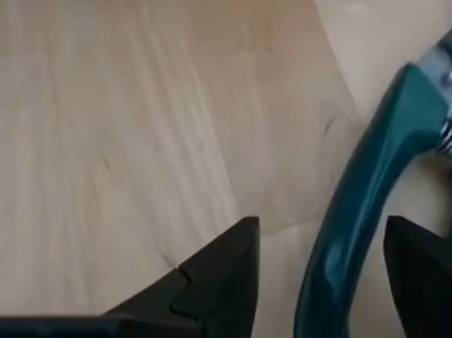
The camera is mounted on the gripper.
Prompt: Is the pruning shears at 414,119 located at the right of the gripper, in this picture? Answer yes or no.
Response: yes

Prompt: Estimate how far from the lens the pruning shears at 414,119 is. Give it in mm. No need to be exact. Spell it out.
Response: one hundred twenty millimetres

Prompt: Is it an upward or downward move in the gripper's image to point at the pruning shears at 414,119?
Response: up

